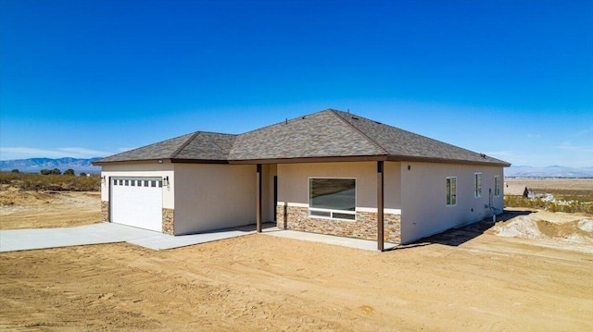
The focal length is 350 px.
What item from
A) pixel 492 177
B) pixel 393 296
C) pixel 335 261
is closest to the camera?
pixel 393 296

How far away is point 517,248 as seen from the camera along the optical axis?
11.4m

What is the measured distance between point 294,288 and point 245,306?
4.43 feet

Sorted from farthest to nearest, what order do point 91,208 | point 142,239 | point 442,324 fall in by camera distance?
1. point 91,208
2. point 142,239
3. point 442,324

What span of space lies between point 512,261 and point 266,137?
10.8m

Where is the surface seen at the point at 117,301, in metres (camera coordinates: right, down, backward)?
(-3.30, 2.49, -6.45)

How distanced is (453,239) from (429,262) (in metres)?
3.85

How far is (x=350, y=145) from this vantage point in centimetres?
1177

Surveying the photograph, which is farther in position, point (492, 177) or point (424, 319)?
point (492, 177)

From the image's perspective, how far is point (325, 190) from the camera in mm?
13352

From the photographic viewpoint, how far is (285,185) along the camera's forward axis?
14.5 m

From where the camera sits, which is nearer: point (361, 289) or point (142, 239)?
point (361, 289)

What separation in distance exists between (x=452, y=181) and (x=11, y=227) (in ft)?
64.6

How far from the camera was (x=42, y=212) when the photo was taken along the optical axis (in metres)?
21.8

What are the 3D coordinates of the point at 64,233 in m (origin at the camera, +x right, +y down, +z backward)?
(-9.09, 2.65, -13.72)

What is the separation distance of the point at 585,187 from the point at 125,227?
294 feet

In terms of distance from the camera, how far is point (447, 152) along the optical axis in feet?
53.3

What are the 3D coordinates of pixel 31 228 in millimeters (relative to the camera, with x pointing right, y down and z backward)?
(-11427, 2712, -15086)

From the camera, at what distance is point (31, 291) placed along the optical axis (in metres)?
6.88

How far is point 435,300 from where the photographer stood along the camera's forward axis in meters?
6.58

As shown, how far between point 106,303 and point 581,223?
53.5ft

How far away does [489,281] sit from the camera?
7.72 m
